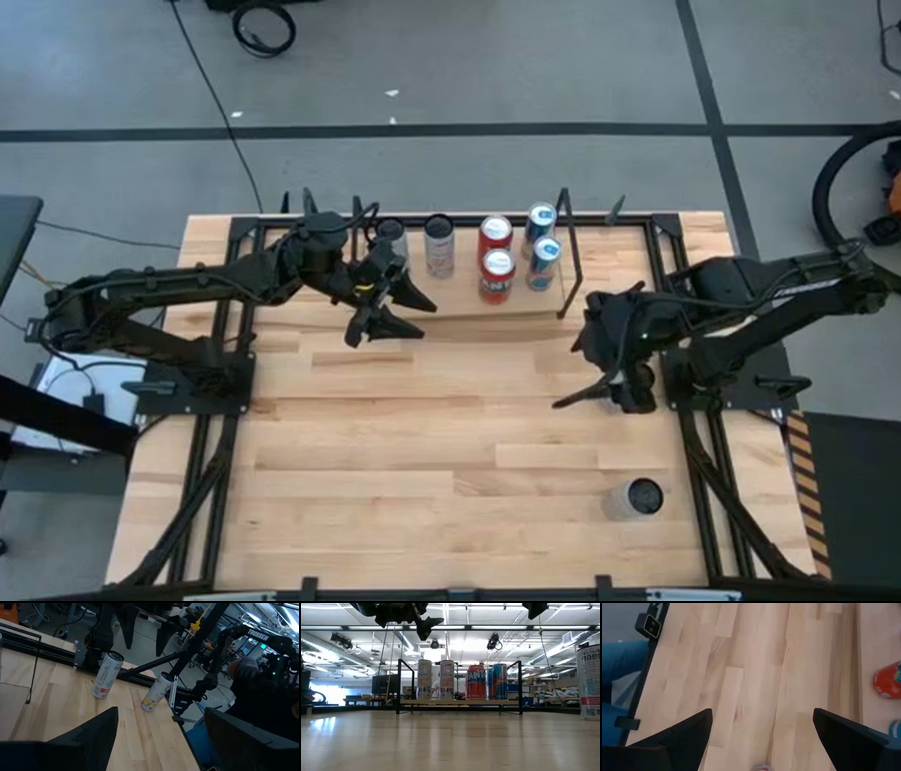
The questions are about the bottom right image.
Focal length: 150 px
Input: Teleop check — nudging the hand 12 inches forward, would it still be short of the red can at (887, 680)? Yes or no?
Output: No
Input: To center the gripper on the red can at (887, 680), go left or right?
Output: Right
